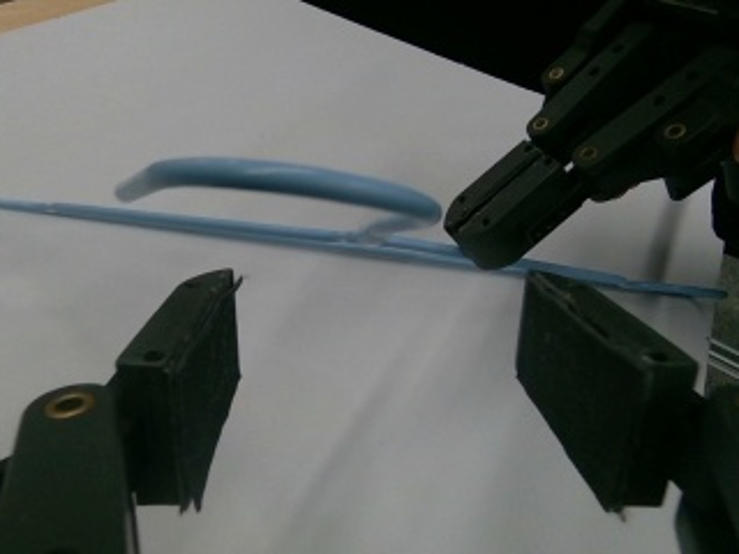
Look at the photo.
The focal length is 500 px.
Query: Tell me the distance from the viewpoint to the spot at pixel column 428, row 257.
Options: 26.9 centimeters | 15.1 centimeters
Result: 26.9 centimeters
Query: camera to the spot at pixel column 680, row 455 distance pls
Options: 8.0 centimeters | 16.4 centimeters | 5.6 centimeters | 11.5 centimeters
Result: 8.0 centimeters
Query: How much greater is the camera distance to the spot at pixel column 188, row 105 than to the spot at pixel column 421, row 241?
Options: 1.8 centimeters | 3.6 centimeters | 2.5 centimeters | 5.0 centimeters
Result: 5.0 centimeters
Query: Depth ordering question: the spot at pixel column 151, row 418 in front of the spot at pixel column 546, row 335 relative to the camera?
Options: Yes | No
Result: Yes
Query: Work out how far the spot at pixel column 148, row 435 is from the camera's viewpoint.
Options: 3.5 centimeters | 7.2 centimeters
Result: 7.2 centimeters
